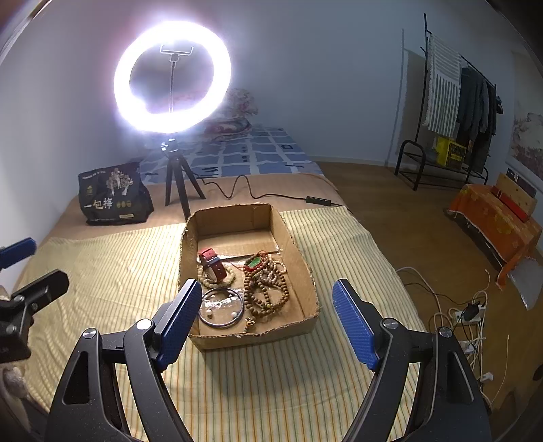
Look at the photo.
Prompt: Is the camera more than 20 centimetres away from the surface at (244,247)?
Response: yes

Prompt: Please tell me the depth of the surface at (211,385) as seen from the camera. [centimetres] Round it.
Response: 20 centimetres

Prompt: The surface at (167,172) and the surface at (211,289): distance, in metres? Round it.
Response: 0.33 metres

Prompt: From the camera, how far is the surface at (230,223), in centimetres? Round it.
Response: 43 centimetres

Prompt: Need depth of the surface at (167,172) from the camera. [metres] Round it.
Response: 0.48 metres

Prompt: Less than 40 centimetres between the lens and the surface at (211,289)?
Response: yes

